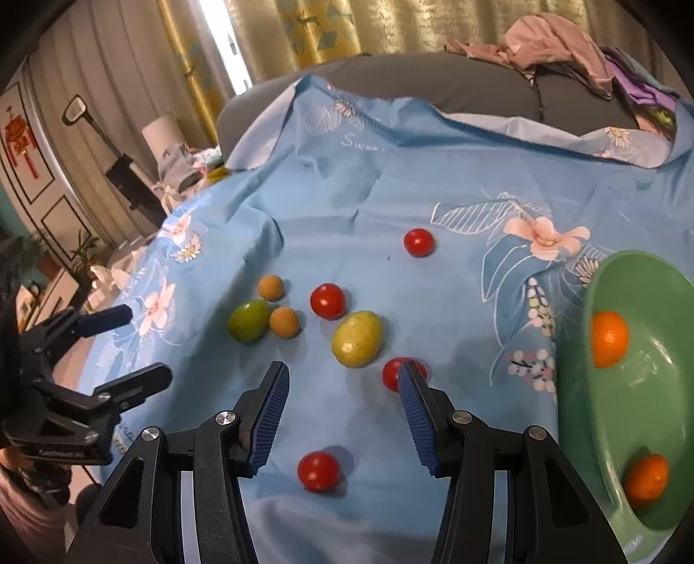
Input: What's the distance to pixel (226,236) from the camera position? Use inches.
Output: approx. 13.9in
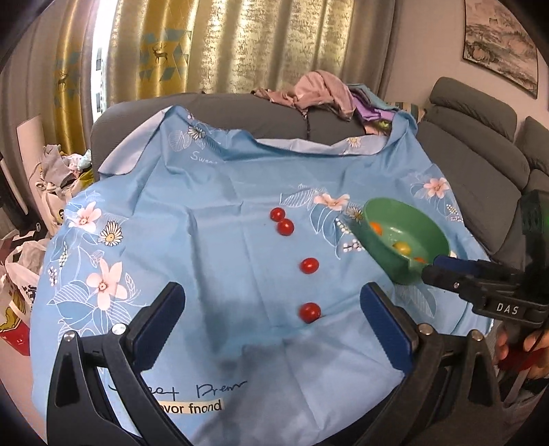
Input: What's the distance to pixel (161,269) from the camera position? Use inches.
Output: approx. 11.2in
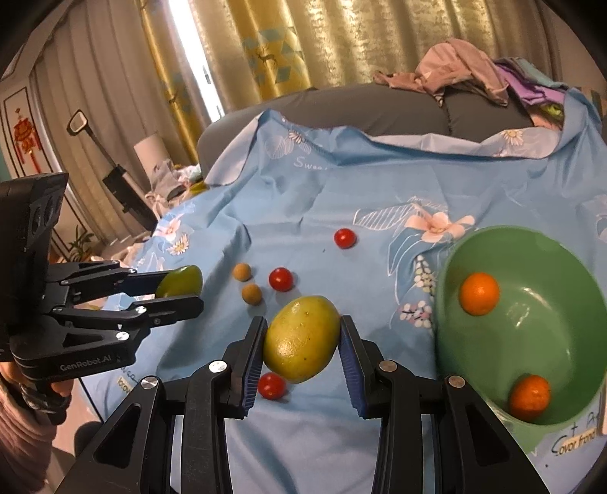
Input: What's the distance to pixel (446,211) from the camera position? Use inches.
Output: approx. 12.6in
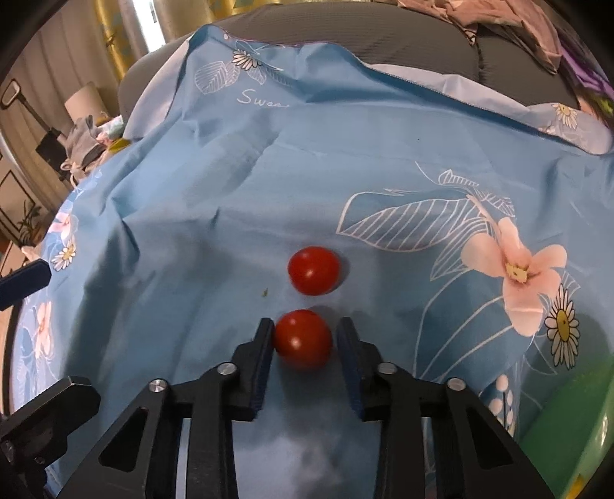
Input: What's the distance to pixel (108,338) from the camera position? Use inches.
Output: approx. 5.4in
